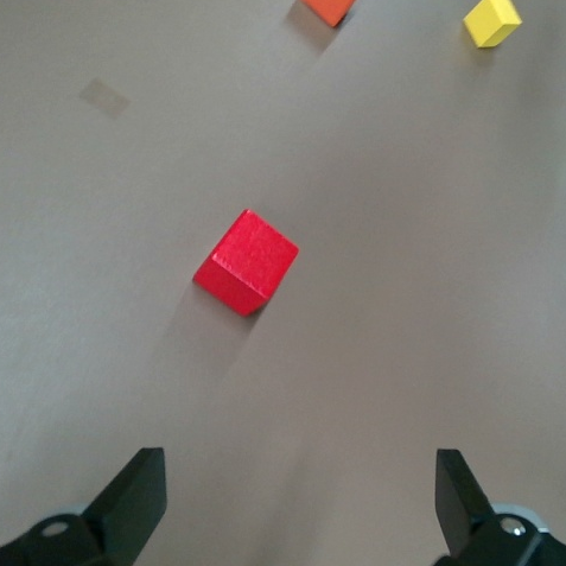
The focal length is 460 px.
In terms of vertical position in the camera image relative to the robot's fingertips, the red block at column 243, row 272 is further up.
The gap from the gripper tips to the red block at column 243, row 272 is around 17 cm.
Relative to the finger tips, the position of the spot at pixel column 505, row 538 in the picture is lower.
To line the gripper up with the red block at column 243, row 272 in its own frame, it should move 5 cm to the left and 6 cm up.
